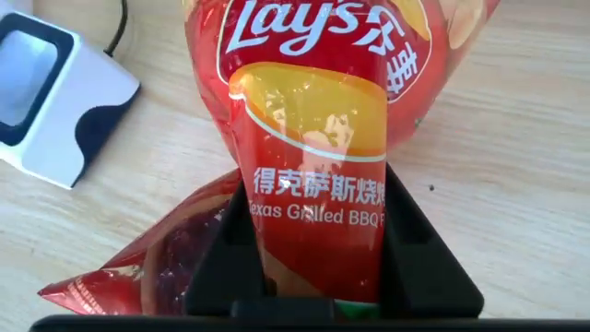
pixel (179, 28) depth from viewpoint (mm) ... 278
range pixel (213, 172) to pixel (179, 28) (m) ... 0.15
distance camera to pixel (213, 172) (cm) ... 23
